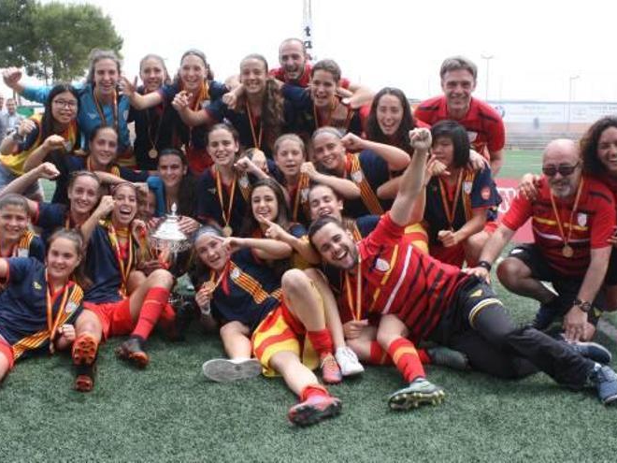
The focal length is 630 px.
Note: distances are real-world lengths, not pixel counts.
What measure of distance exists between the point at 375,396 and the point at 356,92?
114 inches

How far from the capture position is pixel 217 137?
4.37 metres

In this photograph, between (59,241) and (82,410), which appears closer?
(82,410)

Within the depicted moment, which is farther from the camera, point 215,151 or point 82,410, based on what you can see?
point 215,151

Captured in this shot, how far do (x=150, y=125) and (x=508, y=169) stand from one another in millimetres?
14078

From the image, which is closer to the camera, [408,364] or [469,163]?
[408,364]

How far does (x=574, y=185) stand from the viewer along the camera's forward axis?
381 centimetres

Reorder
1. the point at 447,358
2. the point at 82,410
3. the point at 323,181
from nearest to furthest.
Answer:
the point at 82,410 → the point at 447,358 → the point at 323,181

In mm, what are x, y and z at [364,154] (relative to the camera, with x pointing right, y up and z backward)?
(397, 548, -4544)

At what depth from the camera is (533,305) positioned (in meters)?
4.79

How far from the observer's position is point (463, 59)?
464 cm

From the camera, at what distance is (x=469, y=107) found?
4891 millimetres

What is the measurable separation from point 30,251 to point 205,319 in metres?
1.17

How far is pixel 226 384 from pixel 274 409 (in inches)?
15.9

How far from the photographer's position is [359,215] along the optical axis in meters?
4.52

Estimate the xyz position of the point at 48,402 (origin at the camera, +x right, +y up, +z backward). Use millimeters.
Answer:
(-1241, -816, -2977)

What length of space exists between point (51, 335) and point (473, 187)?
2.79m

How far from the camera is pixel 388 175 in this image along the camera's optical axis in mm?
4456

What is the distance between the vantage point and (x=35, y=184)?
4923 mm

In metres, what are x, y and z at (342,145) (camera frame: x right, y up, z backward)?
(0.23, 0.59, -4.35)

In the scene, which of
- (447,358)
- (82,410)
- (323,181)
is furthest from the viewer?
(323,181)

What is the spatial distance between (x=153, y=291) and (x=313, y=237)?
1.13 metres

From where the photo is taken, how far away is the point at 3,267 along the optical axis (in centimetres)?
349
